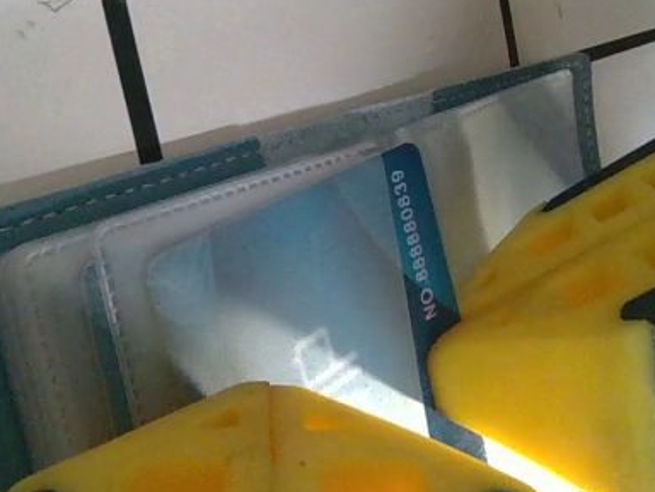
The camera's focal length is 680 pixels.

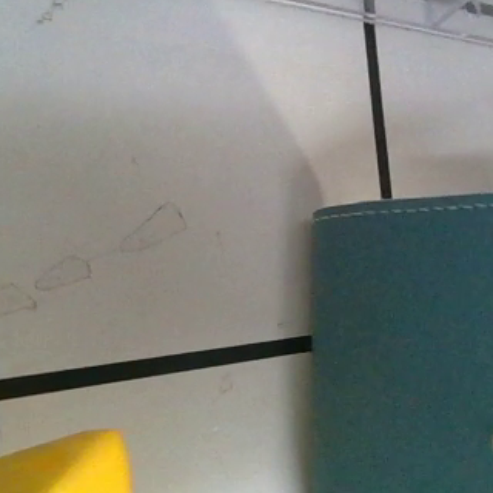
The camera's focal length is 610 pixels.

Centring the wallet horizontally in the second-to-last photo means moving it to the right.
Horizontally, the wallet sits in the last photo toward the right.
